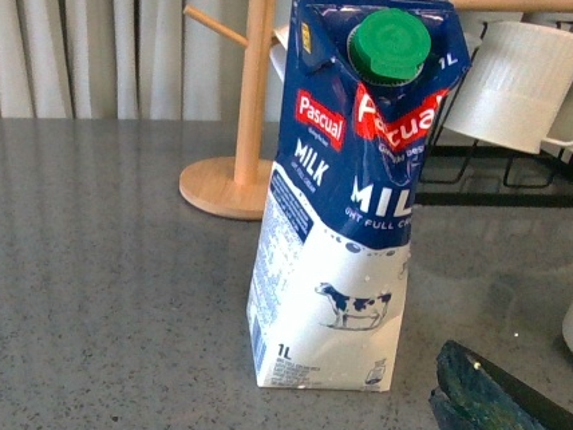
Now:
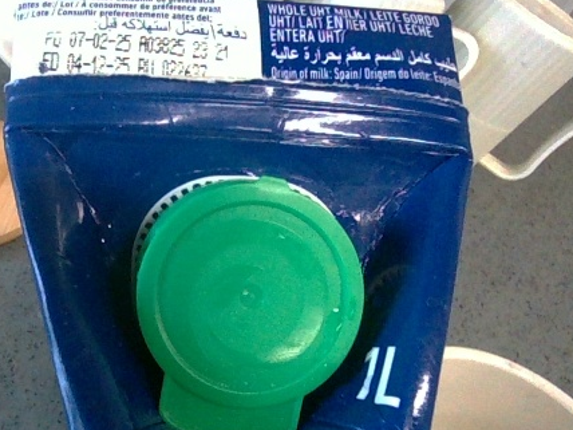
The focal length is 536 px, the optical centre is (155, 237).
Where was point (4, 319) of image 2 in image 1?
hidden
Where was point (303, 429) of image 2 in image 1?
on the gripper
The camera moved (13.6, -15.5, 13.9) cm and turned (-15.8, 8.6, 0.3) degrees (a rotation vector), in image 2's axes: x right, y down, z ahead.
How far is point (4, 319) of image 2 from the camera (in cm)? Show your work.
In image 1: hidden, so can't triangulate
Depth by eye ≈ 29.3 cm
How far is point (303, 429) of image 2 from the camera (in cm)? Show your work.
In image 1: it moves with the camera, so can't triangulate
Depth by eye ≈ 7.0 cm
